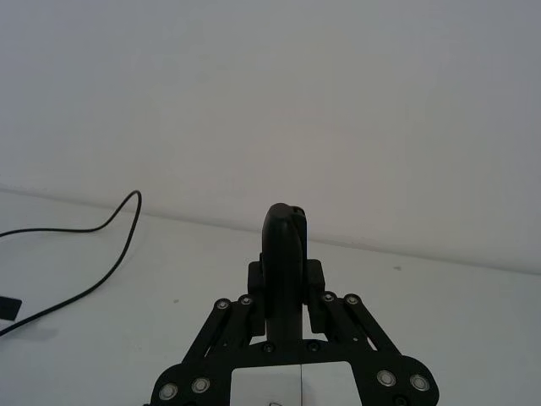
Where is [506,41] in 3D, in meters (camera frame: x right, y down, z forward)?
(0.252, -0.173, 0.353)

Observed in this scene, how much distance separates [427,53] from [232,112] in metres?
0.253

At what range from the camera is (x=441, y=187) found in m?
0.432

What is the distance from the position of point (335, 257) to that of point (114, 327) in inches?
10.49

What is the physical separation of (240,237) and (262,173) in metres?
0.100

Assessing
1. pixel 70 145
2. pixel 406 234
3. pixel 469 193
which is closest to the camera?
pixel 469 193

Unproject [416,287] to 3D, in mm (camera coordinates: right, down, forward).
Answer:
(167, 97, 382)

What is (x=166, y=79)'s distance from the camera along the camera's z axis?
0.472 m

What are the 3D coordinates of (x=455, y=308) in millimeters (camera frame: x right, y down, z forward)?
(196, 113, 352)

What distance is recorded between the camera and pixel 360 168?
1.482ft

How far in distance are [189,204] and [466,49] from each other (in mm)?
433

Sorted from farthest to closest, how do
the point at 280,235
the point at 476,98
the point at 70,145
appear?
the point at 70,145
the point at 476,98
the point at 280,235

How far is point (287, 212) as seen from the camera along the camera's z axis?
0.152 metres

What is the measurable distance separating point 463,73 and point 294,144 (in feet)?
0.711

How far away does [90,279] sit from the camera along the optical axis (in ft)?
1.220

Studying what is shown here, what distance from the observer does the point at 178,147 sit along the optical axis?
0.513m

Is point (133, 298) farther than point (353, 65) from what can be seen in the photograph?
No

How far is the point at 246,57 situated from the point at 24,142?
45.0 centimetres

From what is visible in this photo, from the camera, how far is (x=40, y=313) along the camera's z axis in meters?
0.318

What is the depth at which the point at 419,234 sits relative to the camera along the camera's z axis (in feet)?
1.524

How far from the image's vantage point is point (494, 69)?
1.200 ft

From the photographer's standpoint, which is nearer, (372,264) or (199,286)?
(199,286)

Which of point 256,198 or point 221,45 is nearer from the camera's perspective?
point 221,45
